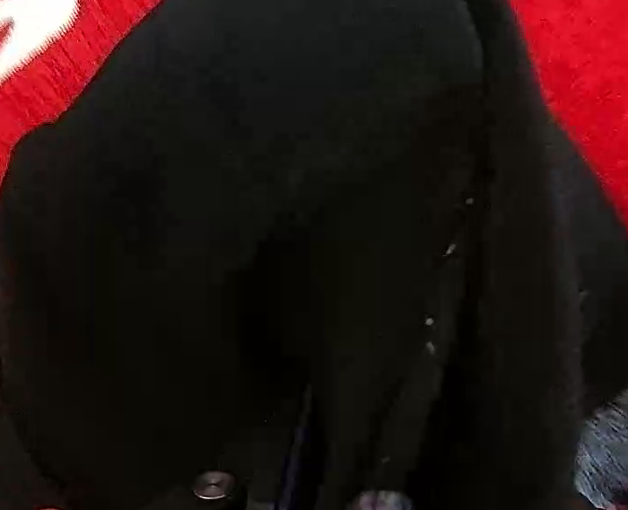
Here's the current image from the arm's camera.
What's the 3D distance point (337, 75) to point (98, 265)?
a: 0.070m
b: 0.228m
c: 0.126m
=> a: 0.070m
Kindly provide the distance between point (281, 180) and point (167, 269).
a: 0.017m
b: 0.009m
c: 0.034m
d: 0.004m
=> c: 0.034m
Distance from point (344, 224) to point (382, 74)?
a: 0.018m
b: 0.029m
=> b: 0.029m
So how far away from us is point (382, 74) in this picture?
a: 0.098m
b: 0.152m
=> a: 0.098m
